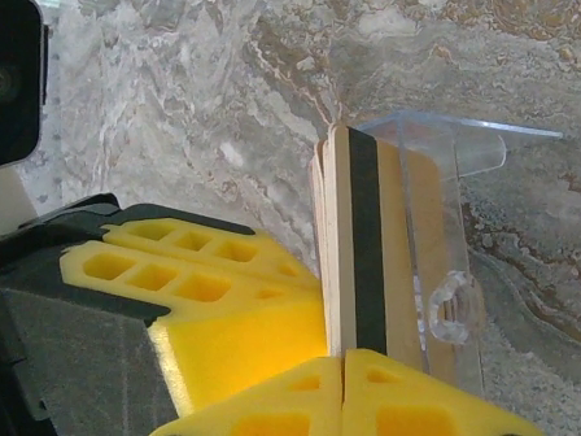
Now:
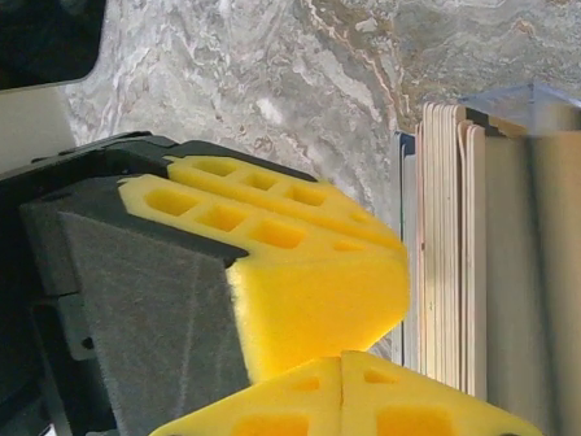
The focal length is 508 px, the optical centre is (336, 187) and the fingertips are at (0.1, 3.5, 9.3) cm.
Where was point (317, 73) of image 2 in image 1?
[268, 114]
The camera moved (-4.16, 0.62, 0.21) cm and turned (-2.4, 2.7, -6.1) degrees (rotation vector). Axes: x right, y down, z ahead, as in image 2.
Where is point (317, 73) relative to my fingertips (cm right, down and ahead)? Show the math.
Same point in image 1: (268, 114)
Lens distortion: small
With the camera's turn undone = (268, 114) rotated by (2.4, -2.7, 6.1) degrees = (252, 83)
Parallax in x = 252 - 317 = -65 px
Pixels from centre = 252 - 336 = -84 px
Depth = (focal length * move right - pixels from centre * move ahead) / parallax = (508 * (-4.16) - (-84) * 0.21) / (-65) = (-2113.28 - (-17.64)) / (-65) = -2095.64 / (-65) = 32.2 cm
Right of the camera = (x - centre x) * depth / focal length = (317 - 336) * 32.2 / 508 = -1.2 cm
Down from the camera = (y - centre y) * depth / focal length = (73 - 187) * 32.2 / 508 = -7.2 cm
From the fingertips = (right, down, depth) - fingertips = (-1.2, -7.2, 32.2) - (0.1, 3.5, 9.3) = (-1.3, -10.7, 22.9) cm
Is that point where the fingertips would close? no
